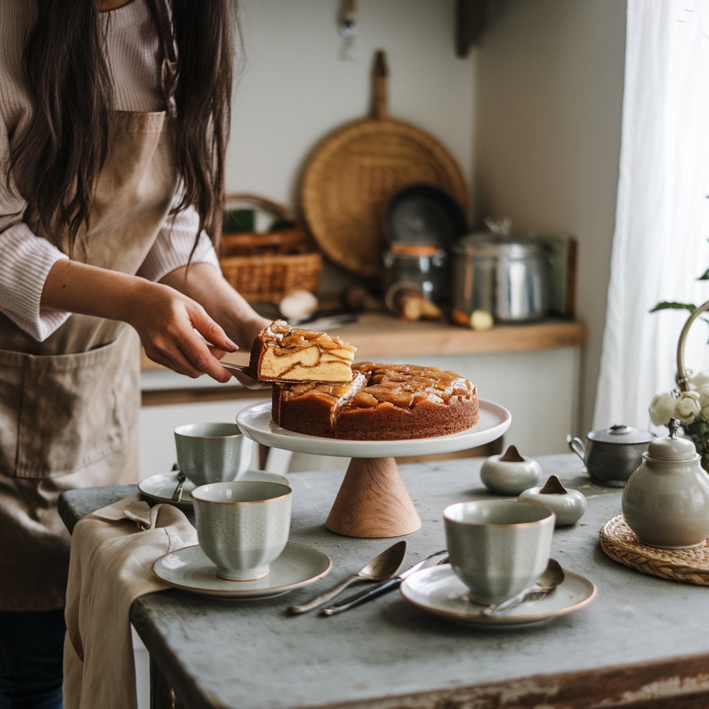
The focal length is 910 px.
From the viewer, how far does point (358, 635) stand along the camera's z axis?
2.72 ft

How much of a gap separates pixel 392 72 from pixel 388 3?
22 centimetres

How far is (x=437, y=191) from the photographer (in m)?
2.96

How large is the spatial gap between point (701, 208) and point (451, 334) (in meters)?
0.73

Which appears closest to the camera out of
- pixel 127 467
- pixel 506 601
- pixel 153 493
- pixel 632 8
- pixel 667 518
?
pixel 506 601

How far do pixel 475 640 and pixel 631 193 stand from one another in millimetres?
1640

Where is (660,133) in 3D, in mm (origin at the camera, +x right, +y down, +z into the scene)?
(712, -514, 2111)

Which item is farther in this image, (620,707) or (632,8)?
(632,8)

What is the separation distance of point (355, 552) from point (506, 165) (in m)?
2.11

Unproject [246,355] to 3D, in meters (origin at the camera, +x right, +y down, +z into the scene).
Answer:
(-0.16, 0.00, 1.32)

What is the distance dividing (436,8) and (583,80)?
0.75 meters

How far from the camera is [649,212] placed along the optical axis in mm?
2150

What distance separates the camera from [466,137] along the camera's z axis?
3.12m

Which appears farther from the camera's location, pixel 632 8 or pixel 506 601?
pixel 632 8

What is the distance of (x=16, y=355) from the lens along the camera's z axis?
1441 mm

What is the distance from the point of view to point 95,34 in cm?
129

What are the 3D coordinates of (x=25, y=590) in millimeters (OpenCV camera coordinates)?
(-524, 376, 1449)

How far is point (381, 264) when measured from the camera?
2992 mm

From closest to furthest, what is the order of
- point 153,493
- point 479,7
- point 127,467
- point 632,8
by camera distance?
point 153,493, point 127,467, point 632,8, point 479,7

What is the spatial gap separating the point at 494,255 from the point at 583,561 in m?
1.62

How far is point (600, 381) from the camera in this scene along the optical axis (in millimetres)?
2271

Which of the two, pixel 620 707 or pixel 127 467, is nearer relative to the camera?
pixel 620 707

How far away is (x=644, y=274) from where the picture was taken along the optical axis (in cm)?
219
